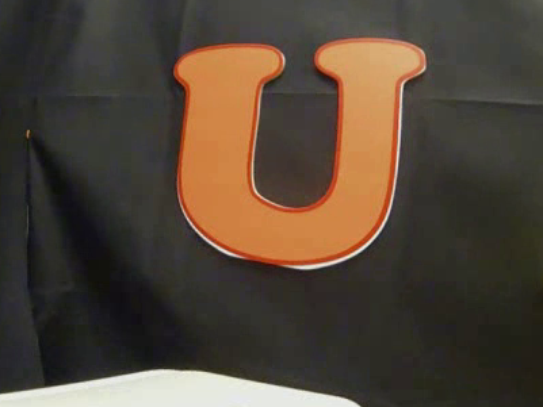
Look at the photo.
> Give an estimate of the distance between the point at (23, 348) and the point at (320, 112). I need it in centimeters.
roughly 62.3 cm
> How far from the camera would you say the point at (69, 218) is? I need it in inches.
roughly 23.3 in
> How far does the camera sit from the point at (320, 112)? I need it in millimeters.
roughly 468 mm
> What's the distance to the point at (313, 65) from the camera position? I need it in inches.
roughly 18.6 in
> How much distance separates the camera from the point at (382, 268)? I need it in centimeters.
roughly 43.4 cm
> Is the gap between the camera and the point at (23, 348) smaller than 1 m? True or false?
true
